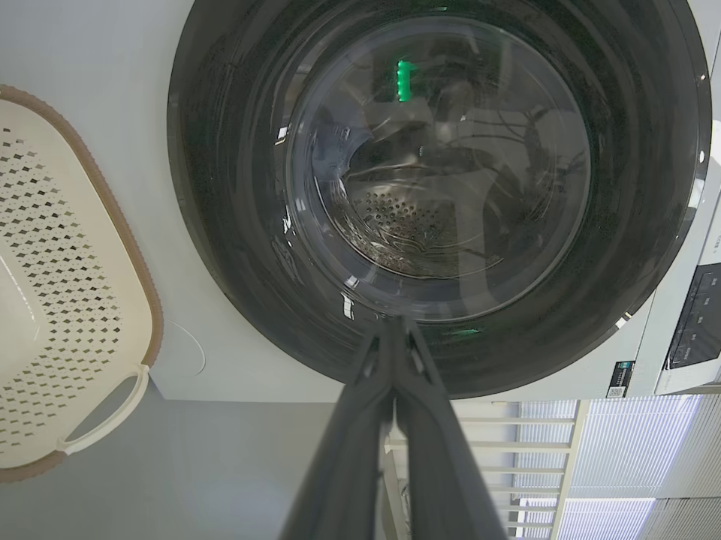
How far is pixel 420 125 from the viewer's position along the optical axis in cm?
33.4

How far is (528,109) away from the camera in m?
0.30

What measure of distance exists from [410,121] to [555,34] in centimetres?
13.5

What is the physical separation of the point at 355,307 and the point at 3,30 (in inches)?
16.12

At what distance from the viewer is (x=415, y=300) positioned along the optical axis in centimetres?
41.5

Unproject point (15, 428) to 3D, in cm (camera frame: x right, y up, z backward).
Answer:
(-29.6, -13.7, -33.4)

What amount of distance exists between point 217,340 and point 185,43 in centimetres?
33.2

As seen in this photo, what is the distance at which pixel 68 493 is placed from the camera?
449mm

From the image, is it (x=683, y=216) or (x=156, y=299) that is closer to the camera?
(x=683, y=216)

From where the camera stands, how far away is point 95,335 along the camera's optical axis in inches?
16.58

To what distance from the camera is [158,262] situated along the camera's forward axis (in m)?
0.43

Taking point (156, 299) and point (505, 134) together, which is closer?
point (505, 134)

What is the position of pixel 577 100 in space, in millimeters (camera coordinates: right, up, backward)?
(177, 140, -277)

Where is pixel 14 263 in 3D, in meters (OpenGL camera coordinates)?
(-0.355, 0.007, -0.400)

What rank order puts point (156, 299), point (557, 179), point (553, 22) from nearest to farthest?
point (553, 22)
point (557, 179)
point (156, 299)

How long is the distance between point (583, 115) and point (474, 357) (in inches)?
9.99

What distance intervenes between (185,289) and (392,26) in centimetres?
35.5

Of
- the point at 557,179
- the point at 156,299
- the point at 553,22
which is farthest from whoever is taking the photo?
the point at 156,299

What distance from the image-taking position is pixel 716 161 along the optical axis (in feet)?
0.88

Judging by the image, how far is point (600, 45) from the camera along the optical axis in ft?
0.81

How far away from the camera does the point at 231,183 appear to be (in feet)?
1.11

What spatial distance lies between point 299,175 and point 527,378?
1.036ft

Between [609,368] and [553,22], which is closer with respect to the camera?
[553,22]
